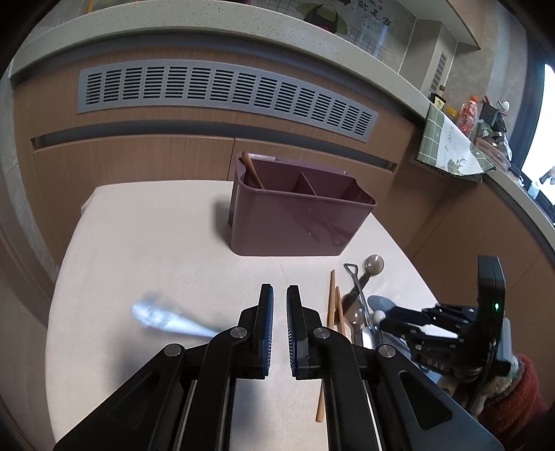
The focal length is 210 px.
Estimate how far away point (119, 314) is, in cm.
16.6
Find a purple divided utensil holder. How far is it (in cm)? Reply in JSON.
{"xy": [295, 215], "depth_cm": 24.7}
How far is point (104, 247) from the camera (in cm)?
21.4
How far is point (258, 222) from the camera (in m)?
0.244
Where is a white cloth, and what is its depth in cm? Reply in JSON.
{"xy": [146, 243], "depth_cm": 24.4}
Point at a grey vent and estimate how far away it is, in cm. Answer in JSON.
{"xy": [225, 92], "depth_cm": 28.3}
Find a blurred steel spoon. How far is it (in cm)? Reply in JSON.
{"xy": [167, 317], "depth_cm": 18.6}
